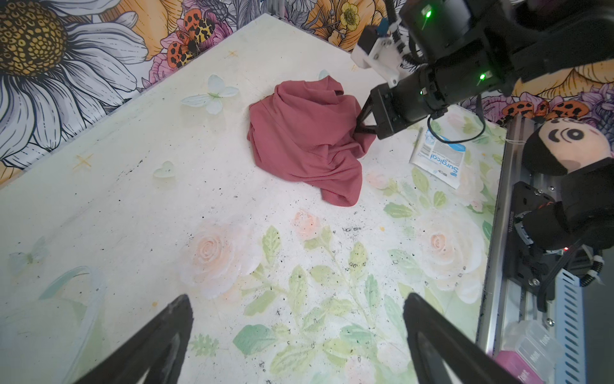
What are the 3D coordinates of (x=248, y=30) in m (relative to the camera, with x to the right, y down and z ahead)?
(-0.142, -0.394, 0.588)

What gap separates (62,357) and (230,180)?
0.921 ft

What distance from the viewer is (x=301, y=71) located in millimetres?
529

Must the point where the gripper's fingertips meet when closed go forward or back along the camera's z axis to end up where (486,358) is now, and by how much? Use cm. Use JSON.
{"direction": "back", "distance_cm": 3.3}

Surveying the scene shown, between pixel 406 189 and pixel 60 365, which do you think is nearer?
pixel 60 365

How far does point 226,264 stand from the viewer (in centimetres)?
31.5

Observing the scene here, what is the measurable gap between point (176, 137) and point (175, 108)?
0.073 metres

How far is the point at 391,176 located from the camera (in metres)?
0.414

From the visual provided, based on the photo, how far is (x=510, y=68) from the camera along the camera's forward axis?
0.203m

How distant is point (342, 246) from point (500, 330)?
247 millimetres

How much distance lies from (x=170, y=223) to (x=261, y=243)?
0.469 feet

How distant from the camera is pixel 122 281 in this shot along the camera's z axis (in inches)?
11.50

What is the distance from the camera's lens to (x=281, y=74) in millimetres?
519

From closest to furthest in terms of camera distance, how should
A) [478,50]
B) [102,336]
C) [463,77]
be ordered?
1. [478,50]
2. [463,77]
3. [102,336]

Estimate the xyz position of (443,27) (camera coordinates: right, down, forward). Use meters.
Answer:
(0.135, -0.139, 0.202)

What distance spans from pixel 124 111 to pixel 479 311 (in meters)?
0.694

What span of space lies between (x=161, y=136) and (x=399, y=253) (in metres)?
0.464

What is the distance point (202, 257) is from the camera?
1.036ft

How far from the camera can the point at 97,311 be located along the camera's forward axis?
0.902ft

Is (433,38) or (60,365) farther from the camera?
(60,365)

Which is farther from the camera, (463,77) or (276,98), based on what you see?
(276,98)

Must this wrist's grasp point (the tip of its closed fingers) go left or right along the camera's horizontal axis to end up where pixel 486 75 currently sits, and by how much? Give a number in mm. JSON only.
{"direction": "right", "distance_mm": 187}

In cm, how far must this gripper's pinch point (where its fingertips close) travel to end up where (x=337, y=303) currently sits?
24.1

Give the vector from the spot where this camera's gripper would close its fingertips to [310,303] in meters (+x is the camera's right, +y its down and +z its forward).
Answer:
(0.016, 0.104, 0.207)

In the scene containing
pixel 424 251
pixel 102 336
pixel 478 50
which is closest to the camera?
pixel 478 50

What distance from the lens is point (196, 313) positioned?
0.284 metres

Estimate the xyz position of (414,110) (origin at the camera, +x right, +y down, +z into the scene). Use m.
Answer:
(0.152, -0.093, 0.287)
